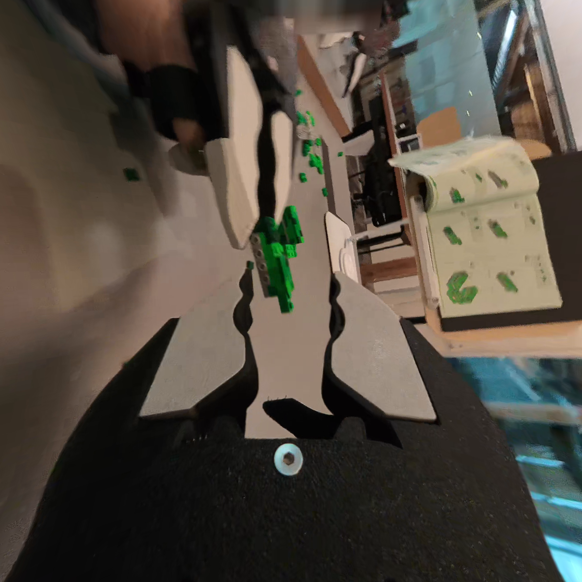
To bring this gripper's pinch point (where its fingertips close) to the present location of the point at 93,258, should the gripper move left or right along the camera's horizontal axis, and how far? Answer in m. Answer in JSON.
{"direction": "left", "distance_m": 0.118}

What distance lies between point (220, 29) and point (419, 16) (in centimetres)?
600.5

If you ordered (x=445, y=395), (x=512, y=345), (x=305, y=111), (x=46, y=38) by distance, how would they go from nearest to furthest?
(x=445, y=395) < (x=46, y=38) < (x=305, y=111) < (x=512, y=345)

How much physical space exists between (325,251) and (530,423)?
5332 mm

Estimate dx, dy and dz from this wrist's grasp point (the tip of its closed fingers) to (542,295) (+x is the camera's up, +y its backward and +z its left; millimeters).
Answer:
(-17, -261, -416)

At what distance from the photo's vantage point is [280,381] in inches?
11.31

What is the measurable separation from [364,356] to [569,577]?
257.79 inches

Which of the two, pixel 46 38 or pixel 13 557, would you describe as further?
pixel 46 38

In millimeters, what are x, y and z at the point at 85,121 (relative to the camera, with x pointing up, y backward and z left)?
(106, -153, 128)

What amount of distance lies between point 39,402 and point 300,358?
0.26 metres

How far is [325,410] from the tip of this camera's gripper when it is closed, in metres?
0.30

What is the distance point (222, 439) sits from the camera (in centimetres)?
5.5

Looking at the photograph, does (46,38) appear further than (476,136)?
No

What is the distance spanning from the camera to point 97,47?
0.14 meters

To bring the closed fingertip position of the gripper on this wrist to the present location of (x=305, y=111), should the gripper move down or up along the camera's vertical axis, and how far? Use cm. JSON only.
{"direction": "up", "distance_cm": 34.6}

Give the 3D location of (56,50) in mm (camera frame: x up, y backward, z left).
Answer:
(142, -145, 139)

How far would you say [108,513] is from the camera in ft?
0.14

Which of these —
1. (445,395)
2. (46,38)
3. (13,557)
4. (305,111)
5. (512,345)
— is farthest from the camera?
(512,345)

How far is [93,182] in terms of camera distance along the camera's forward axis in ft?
0.50

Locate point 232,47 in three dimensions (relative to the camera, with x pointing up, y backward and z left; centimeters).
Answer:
(11.3, -11.3, 2.7)

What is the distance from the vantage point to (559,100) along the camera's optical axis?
2.87m

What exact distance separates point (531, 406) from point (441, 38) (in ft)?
17.64

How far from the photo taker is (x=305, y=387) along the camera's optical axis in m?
0.33

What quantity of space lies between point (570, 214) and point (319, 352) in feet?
1.54

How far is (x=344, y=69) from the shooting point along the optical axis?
0.63 m

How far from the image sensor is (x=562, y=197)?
406 millimetres

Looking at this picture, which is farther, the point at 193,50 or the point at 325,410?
the point at 325,410
